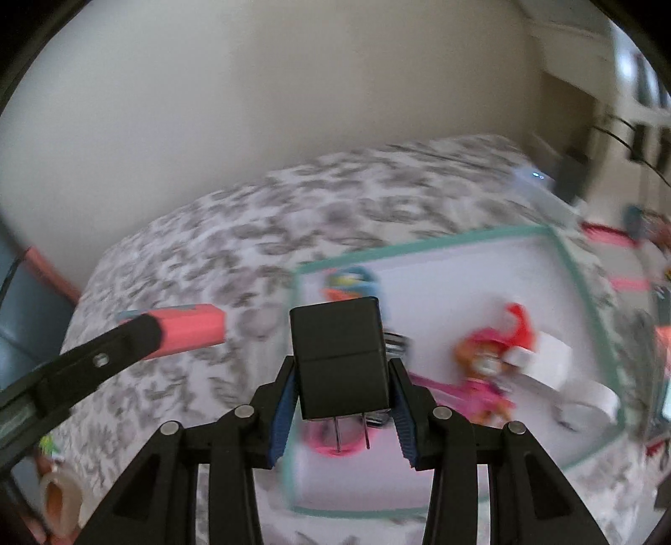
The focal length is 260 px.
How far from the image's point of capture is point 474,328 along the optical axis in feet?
0.665

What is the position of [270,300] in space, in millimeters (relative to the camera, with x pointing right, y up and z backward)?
(-79, -6, -284)

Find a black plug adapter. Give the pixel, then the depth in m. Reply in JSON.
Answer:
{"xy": [338, 356], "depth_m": 0.099}

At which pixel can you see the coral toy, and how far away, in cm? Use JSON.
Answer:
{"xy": [189, 329], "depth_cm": 11.4}

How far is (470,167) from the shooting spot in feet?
1.058

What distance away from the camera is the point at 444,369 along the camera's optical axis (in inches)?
7.58

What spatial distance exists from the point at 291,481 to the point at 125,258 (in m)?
0.678

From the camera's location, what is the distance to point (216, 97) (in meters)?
0.345

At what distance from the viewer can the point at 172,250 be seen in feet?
1.380

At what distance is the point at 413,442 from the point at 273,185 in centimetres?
45.3

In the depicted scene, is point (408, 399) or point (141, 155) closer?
point (408, 399)

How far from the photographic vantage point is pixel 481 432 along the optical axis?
0.223 feet

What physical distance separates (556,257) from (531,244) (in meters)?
0.034

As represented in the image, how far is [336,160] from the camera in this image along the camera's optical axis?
413mm

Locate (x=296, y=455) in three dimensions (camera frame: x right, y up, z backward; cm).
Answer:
(-3.6, -13.1, -18.2)

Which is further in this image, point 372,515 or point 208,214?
point 208,214

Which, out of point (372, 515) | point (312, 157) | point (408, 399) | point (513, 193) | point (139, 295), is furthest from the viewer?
point (312, 157)

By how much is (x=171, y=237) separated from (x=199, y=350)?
322 mm

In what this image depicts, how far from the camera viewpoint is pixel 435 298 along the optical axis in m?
0.228
